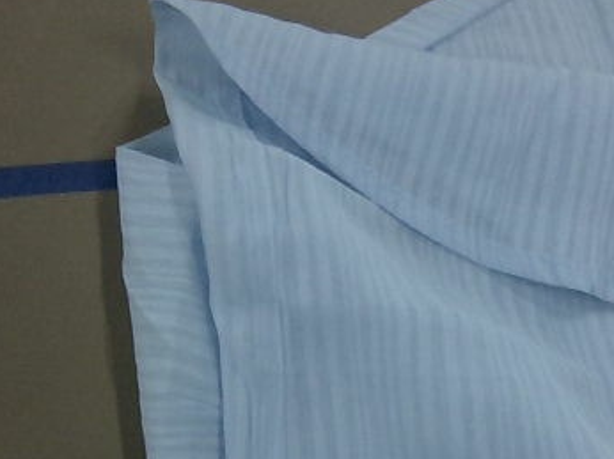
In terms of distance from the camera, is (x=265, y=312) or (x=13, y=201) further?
(x=13, y=201)

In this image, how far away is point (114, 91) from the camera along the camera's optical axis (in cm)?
25.0

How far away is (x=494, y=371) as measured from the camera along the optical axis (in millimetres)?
206

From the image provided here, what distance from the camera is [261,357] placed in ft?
0.673

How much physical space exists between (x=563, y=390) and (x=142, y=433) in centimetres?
10.9

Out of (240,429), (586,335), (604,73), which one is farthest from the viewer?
(604,73)

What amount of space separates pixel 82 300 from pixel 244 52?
0.268 feet

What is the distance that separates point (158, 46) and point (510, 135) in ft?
0.338

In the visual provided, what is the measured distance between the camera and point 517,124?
0.238 m

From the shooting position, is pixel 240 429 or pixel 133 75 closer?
pixel 240 429

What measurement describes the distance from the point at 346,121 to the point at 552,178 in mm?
60

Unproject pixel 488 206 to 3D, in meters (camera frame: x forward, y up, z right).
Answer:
(0.234, 0.006, 0.051)

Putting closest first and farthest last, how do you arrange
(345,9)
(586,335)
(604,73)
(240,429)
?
(240,429), (586,335), (604,73), (345,9)

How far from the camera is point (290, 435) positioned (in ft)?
0.652

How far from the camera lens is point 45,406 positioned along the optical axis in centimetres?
20.5

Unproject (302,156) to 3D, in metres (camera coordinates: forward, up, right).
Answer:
(0.235, 0.020, -0.001)

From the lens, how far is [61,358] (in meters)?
0.211

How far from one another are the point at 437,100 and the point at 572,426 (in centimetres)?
9.6

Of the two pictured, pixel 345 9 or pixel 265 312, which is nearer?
pixel 265 312

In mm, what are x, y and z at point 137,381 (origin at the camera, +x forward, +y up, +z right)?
(204, -38, -42)

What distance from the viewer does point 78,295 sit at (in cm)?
22.0

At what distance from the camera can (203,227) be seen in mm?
216

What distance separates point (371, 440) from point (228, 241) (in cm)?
6.2
